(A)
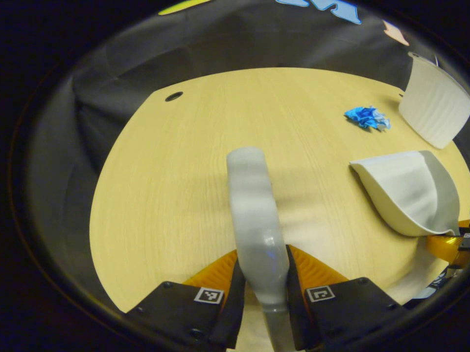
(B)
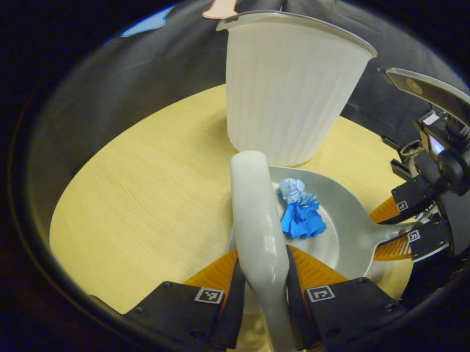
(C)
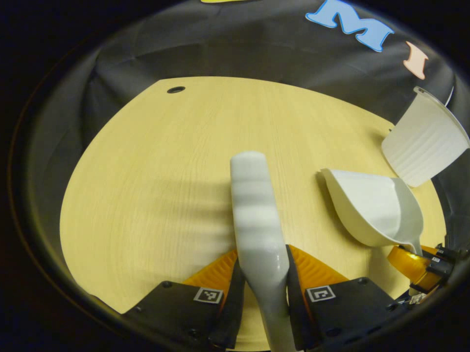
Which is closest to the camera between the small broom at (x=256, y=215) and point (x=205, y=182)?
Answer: The small broom at (x=256, y=215).
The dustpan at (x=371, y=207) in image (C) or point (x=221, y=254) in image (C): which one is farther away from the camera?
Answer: The dustpan at (x=371, y=207) in image (C).
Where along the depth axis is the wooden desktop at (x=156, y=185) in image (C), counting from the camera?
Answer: 20.6 cm.
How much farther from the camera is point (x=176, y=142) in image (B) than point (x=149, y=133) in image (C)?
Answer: 8.0 cm.
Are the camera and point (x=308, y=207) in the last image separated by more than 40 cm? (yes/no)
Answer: No.
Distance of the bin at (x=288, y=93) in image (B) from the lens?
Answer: 15.7 cm.
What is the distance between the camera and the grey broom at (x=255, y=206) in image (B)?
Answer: 12.7 cm.
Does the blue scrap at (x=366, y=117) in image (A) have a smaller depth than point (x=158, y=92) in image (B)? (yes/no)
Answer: Yes.
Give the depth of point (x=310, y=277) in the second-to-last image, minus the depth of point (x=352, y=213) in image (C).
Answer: -6.9 cm.
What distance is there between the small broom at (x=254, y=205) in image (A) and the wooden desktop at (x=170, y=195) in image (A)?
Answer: 13.3 cm.
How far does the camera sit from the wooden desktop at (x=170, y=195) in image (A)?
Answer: 20.3 cm.
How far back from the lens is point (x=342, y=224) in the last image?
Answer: 16.6 cm.
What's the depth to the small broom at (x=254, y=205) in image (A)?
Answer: 12.3 cm.
